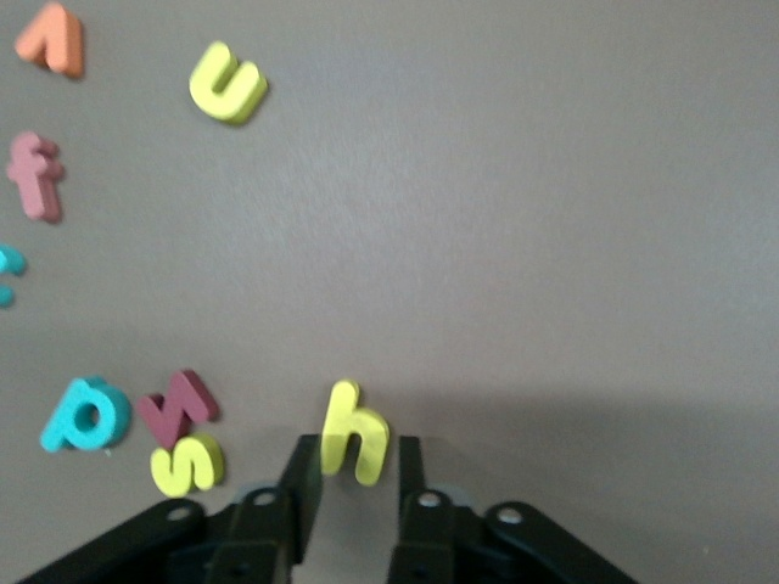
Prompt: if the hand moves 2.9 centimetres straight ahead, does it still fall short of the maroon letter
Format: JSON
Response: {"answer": false}

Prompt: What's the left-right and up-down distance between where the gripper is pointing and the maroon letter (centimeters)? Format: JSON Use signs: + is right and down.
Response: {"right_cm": -6.9, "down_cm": -1.7}

